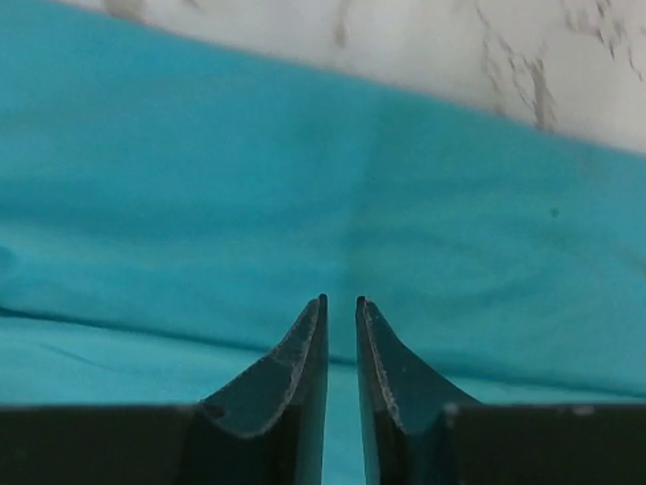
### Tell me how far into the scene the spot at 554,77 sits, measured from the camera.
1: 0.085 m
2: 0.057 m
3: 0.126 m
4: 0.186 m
4

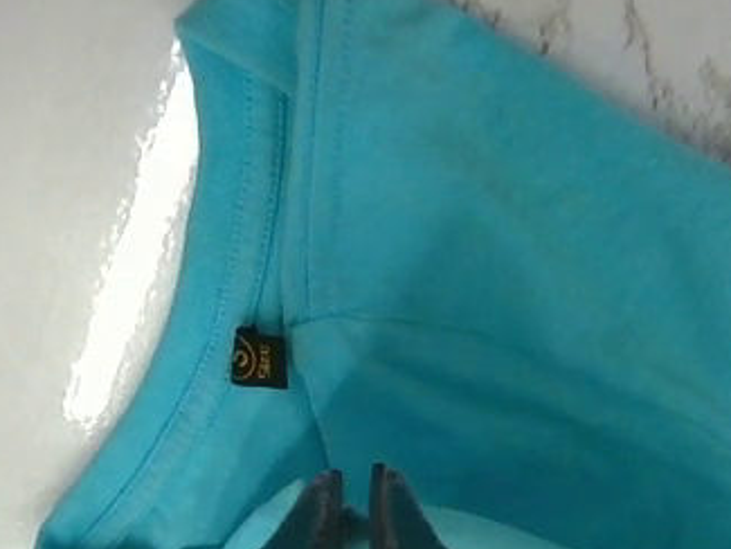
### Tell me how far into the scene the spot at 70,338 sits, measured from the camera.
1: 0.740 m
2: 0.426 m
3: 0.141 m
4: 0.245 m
4

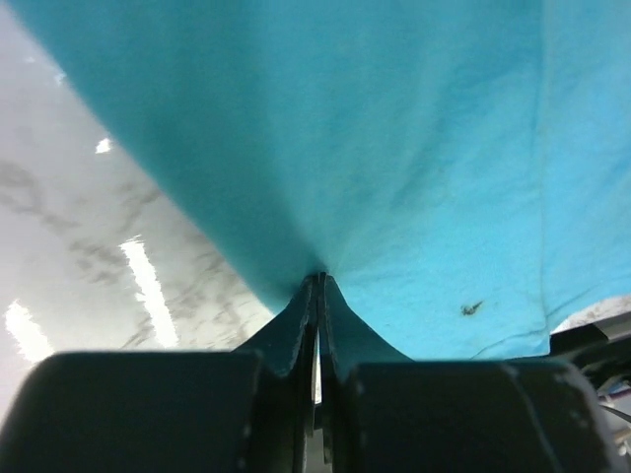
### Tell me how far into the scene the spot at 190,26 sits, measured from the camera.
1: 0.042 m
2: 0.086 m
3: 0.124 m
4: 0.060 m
2

